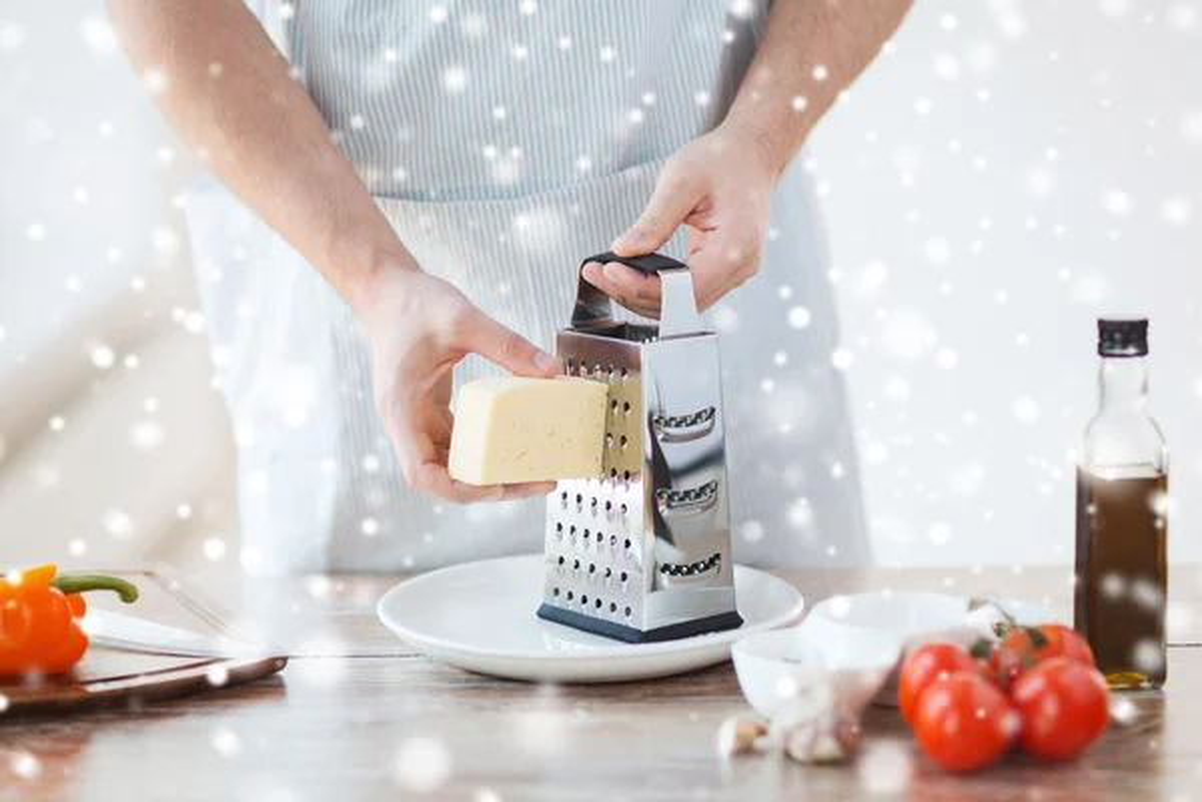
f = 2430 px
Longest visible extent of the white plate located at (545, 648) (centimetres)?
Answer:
Probably 27cm.
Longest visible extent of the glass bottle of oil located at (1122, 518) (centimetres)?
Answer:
Probably 22cm.
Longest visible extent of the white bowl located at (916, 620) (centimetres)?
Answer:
Probably 15cm.
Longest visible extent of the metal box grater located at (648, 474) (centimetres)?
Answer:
Probably 25cm.
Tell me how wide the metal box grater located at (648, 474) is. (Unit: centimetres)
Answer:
Best guess: 10cm.
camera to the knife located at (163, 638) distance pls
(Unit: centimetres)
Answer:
Depth: 158cm.
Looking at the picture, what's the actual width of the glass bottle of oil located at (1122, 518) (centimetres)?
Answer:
Probably around 5cm.
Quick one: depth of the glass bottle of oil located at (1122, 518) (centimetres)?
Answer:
145cm or so.
